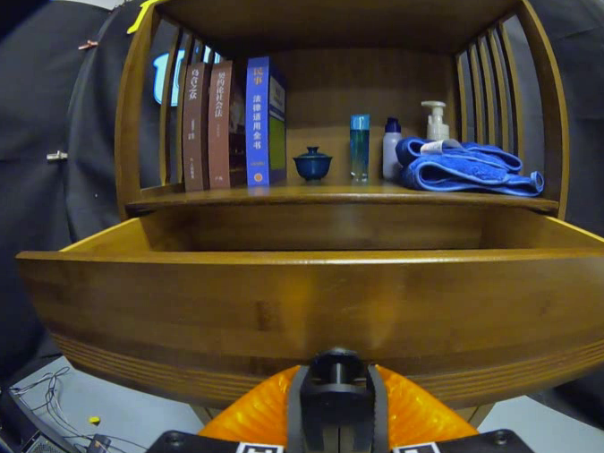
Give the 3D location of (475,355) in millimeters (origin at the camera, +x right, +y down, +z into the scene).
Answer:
(97, 83, 129)

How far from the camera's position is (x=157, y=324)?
149 millimetres

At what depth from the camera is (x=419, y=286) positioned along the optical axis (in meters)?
0.13

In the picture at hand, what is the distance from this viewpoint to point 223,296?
0.14 metres

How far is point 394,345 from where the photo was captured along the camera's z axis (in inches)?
5.24

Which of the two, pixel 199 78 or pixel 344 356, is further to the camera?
pixel 199 78

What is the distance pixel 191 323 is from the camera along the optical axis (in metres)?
0.14

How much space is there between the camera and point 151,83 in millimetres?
948

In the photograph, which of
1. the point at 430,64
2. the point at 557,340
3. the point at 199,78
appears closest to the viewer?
the point at 557,340

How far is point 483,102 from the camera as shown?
1.426 ft

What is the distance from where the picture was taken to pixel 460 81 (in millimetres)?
515

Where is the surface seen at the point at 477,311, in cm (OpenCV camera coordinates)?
(8.9, 4.8, 12.4)

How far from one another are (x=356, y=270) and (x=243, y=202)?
8.12 inches

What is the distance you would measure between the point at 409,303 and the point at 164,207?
304mm

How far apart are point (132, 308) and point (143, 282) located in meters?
0.03

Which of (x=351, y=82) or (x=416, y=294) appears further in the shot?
(x=351, y=82)

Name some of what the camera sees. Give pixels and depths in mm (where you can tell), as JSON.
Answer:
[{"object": "dark knob", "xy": [336, 364], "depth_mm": 130}, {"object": "white bottle", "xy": [389, 150]}, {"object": "countertop", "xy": [336, 196], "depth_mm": 291}, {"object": "pump bottle", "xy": [435, 121], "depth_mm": 491}, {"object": "folded blue towel", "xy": [470, 169], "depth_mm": 306}, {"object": "blue lidded cup", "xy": [311, 163], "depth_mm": 522}]

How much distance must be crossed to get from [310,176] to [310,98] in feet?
0.79
